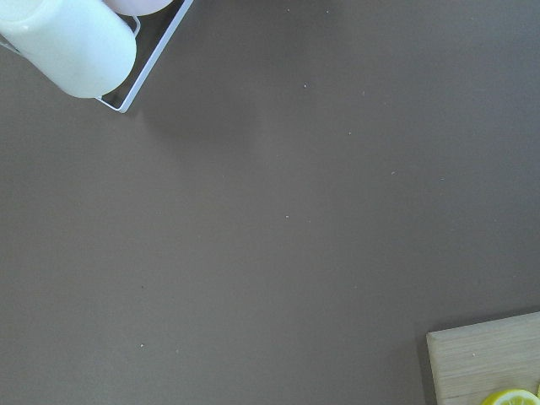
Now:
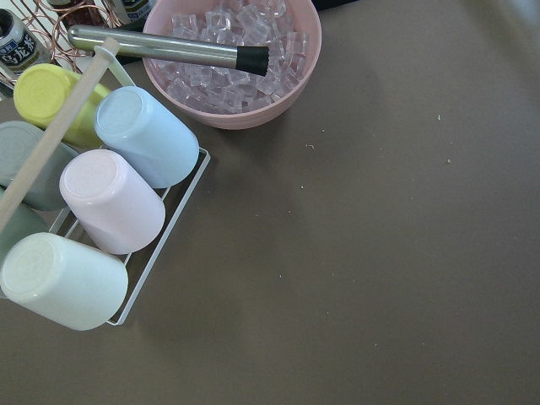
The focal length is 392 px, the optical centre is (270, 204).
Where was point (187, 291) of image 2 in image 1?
[199, 87]
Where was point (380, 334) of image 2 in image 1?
[401, 163]
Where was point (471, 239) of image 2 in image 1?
[526, 76]
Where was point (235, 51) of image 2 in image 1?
out of view
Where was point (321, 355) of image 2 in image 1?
[335, 175]
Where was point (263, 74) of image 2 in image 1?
out of view
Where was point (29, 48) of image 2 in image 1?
out of view
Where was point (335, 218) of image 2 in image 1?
[380, 28]
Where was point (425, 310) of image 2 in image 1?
[455, 145]
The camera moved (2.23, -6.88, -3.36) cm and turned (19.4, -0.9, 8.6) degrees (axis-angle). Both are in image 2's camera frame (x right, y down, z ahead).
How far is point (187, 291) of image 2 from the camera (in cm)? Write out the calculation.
Match in image 1: (199, 87)
Lens distortion: small
Without the rotation = (199, 87) rotated by (-19.4, 0.9, -8.6) degrees = (202, 234)
Shift in y = 234 − 291 = -57 px
Pixels from centre = 234 − 204 = 30 px
Depth = (focal length × move down − pixels from centre × move ahead) ÷ shift = (392 × (-6.88) − 30 × (-3.36)) ÷ (-57) = (-2696.96 − (-100.8)) ÷ (-57) = -2596.16 ÷ (-57) = 45.5 cm
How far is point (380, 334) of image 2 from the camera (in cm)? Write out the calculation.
Match in image 1: (401, 163)
Lens distortion: small
Without the rotation = (401, 163) rotated by (-19.4, 0.9, -8.6) degrees = (412, 277)
Shift in y = 277 − 334 = -57 px
Pixels from centre = 277 − 204 = 73 px
Depth = (focal length × move down − pixels from centre × move ahead) ÷ shift = (392 × (-6.88) − 73 × (-3.36)) ÷ (-57) = (-2696.96 − (-245.28)) ÷ (-57) = -2451.68 ÷ (-57) = 43.0 cm
